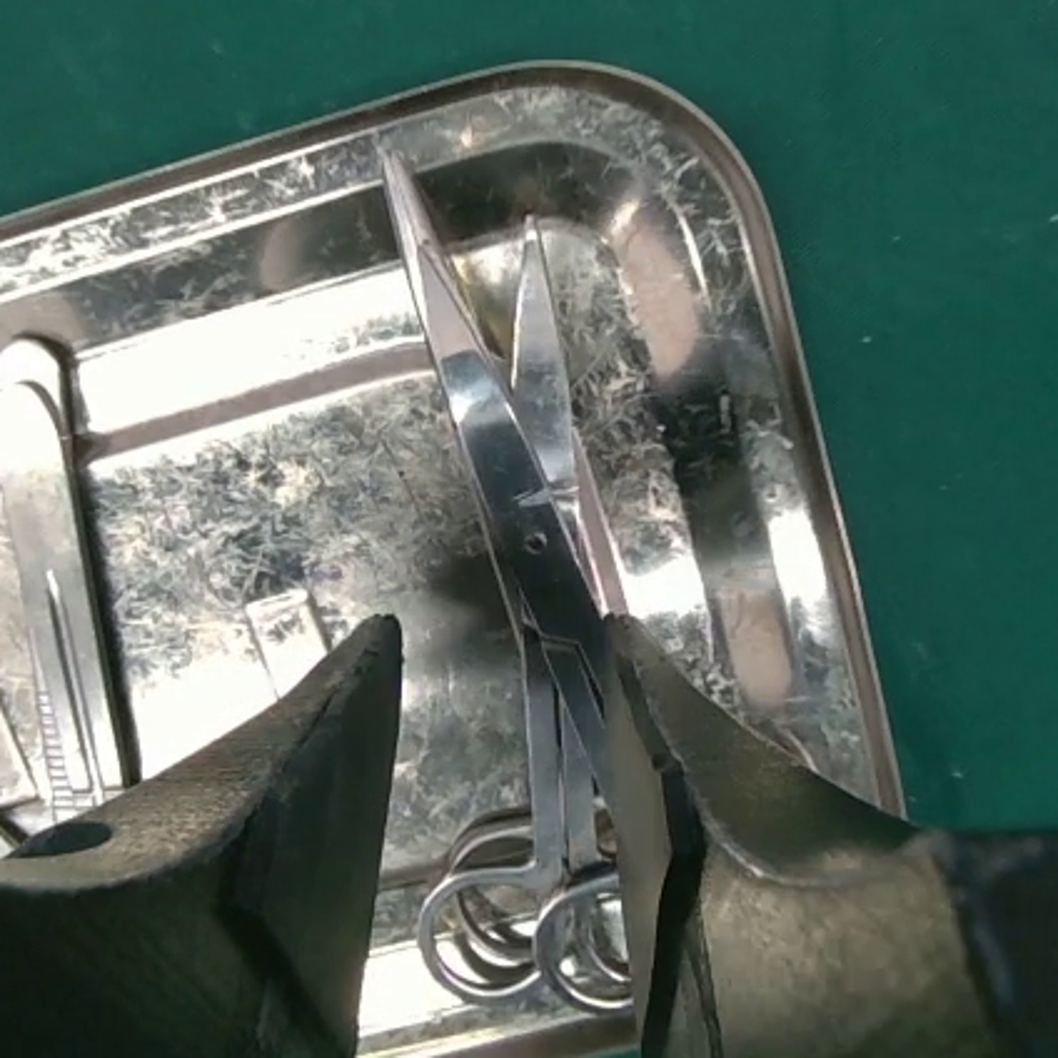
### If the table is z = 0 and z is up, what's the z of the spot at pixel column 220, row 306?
around 0.0 cm

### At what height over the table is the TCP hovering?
around 1.7 cm

